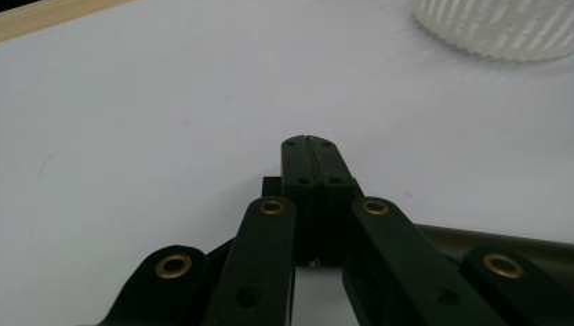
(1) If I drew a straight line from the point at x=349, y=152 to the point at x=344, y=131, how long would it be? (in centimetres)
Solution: 1.3
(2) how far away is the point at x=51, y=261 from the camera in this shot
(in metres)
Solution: 0.124
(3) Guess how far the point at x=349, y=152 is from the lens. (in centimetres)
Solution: 14.2
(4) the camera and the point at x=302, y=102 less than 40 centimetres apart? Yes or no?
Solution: yes
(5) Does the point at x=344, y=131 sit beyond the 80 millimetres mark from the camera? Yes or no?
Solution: yes
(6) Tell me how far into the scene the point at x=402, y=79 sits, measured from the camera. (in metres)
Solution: 0.165
